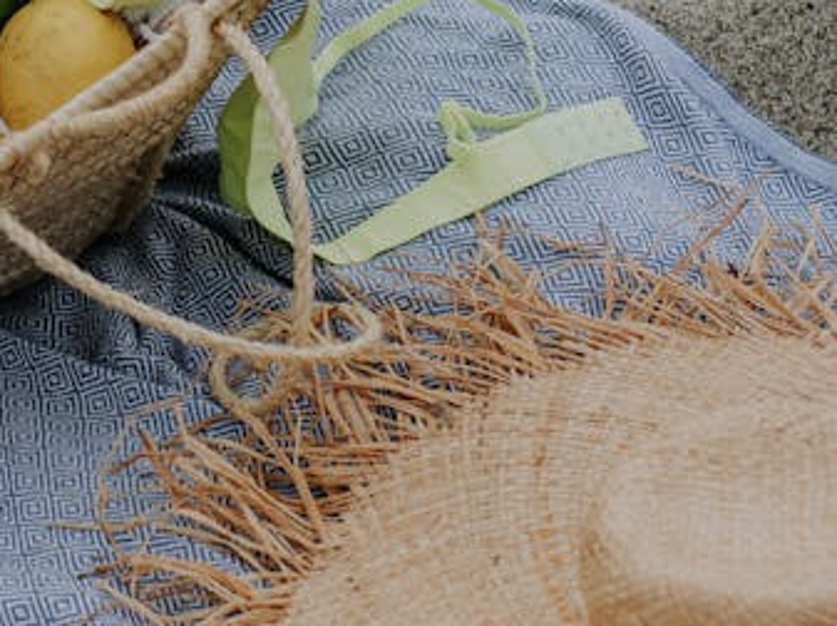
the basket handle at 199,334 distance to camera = 1334 mm.
